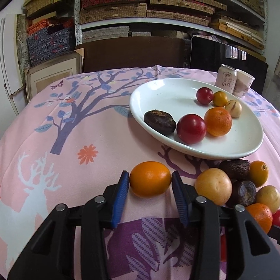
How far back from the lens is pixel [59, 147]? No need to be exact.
19 centimetres, roughly.
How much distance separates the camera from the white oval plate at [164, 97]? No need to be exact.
The white oval plate at [164, 97] sits about 28 centimetres away.
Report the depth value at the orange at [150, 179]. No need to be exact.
Close to 11 centimetres.
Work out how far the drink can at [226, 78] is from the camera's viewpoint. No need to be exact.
Estimated at 30 centimetres.
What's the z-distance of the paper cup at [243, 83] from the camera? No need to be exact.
About 29 centimetres.
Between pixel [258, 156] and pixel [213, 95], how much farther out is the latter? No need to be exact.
Around 9 centimetres deeper.
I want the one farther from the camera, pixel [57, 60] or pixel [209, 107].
The farther one is pixel [57, 60].
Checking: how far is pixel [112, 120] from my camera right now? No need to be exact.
Looks like 23 centimetres.
